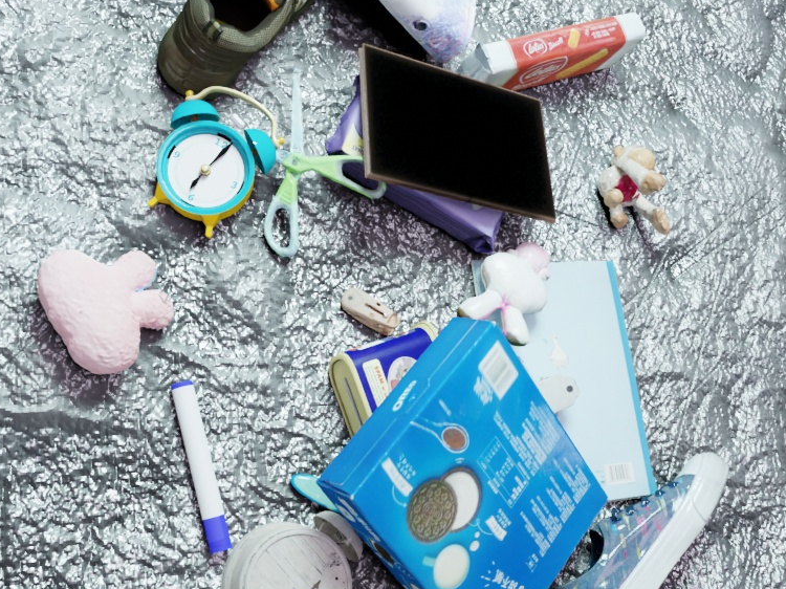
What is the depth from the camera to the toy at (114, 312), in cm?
78.3
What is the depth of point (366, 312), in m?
0.89
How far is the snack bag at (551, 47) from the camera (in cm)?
102.8
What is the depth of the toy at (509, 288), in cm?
94.9
